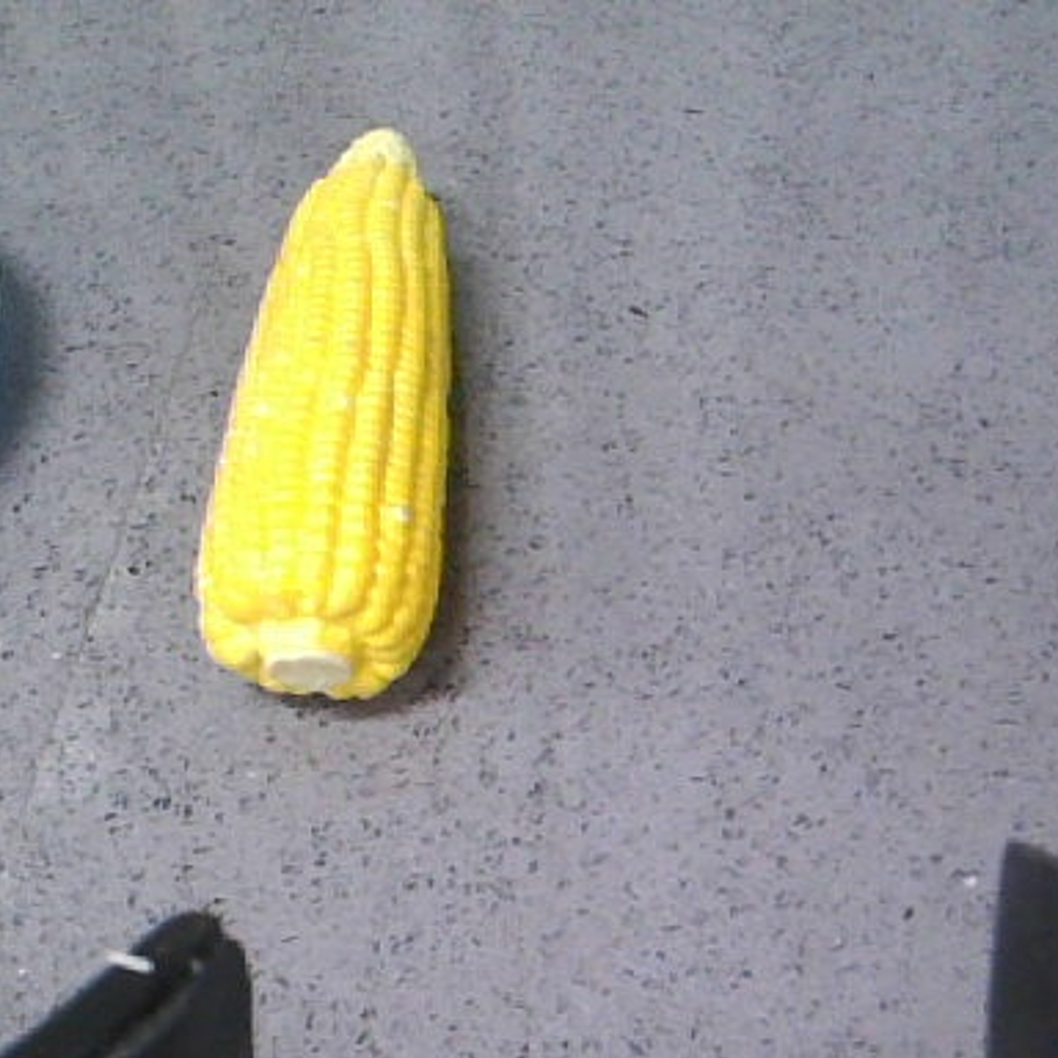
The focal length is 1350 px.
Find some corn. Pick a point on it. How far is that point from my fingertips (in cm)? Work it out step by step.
Where the fingertips would meet: at (637, 1001), depth ≈ 11.7 cm
Corn: at (320, 535), depth ≈ 28.0 cm
Forward = object depth − fingertip depth = 28.0 − 11.7 = 16.3 cm
Right of the fingertips ≈ -6.1 cm
Down from the fingertips ≈ -5.1 cm
Straight-line distance = √(forward² + right² + down²) = √(16.3² + (-6.1)² + (-5.1)²) = 18.1 cm
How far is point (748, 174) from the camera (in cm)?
41.8
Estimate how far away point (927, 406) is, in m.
0.36
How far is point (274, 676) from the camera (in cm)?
28.5
